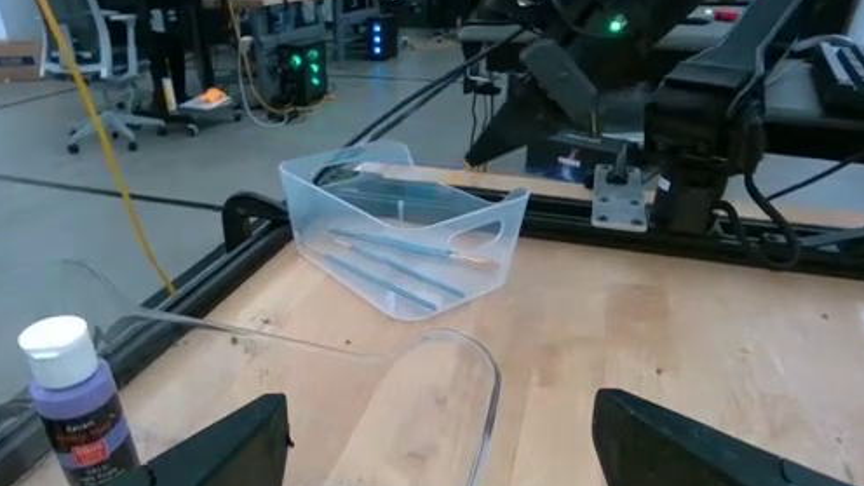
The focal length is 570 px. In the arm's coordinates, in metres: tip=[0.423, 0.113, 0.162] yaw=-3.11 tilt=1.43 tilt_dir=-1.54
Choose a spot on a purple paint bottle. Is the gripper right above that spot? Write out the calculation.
Purple paint bottle: at (75, 398)
Spot straight below the gripper: below the image
Error right in the image ≈ -0.147 m
Error up in the image ≈ 0.111 m
Image right, in the arm's axes = (cos(yaw), sin(yaw)) = (cos(-3.11), sin(-3.11)) = (-1.000, -0.032)
Image up, in the arm's axes = (-sin(yaw), cos(yaw)) = (0.032, -1.000)
Move = error right × image right + error up × image up = -0.147 × (-1.000, -0.032) + 0.111 × (0.032, -1.000) = (0.151, -0.106) m
Goal = tip + move = (0.423, 0.113) + (0.151, -0.106) = (0.574, 0.007) m
Distance to move = √(0.151² + (-0.106)²) = 0.184 m
Lined up (within 0.02 m)? 0.184 ≥ 0.02, so no
